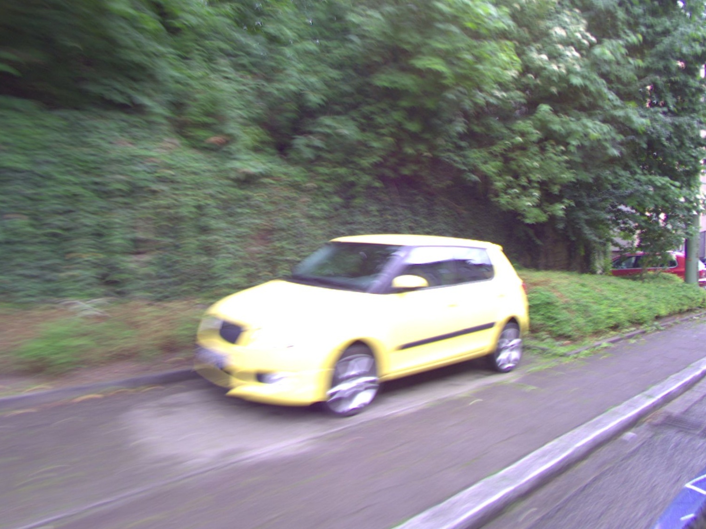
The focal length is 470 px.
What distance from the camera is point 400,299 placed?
4245 mm

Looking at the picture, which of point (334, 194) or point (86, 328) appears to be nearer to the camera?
point (86, 328)

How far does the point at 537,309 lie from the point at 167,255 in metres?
5.61

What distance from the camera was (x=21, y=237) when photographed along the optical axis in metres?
4.85

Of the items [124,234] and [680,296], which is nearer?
[124,234]

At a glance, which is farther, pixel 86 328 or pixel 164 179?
pixel 164 179

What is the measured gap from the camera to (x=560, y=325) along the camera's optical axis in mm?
7371

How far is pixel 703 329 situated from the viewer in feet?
29.7

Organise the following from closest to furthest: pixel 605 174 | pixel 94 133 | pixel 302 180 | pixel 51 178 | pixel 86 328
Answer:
pixel 86 328 < pixel 51 178 < pixel 94 133 < pixel 302 180 < pixel 605 174

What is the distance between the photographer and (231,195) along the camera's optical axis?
20.8ft

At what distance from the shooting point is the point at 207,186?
6.13 meters

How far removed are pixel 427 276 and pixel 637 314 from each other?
210 inches

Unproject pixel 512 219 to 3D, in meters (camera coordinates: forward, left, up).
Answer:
(11.31, -3.75, 1.02)

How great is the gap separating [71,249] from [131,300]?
0.89 m

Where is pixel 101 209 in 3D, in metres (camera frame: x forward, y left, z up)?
(5.29, 2.93, 0.62)

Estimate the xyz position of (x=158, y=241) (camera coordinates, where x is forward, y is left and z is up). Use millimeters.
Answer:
(5856, 2485, 287)

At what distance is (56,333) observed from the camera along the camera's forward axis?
421cm

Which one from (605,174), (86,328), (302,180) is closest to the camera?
(86,328)

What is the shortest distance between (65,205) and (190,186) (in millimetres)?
1470

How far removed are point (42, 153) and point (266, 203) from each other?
9.39ft

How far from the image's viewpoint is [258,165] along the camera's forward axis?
6.59m

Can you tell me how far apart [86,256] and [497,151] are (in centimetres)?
696

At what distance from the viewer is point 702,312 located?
11.1 meters
